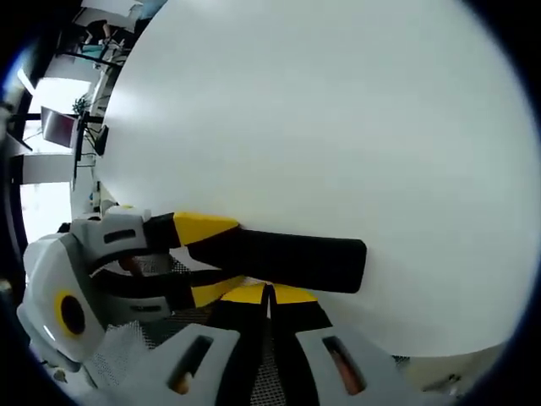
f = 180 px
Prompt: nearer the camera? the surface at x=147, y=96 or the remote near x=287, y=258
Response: The remote near x=287, y=258.

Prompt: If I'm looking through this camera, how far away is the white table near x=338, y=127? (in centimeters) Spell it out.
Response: Eleven centimetres.

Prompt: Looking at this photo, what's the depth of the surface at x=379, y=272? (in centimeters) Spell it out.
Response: Eleven centimetres.

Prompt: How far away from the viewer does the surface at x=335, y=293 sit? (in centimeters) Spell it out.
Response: Twelve centimetres.

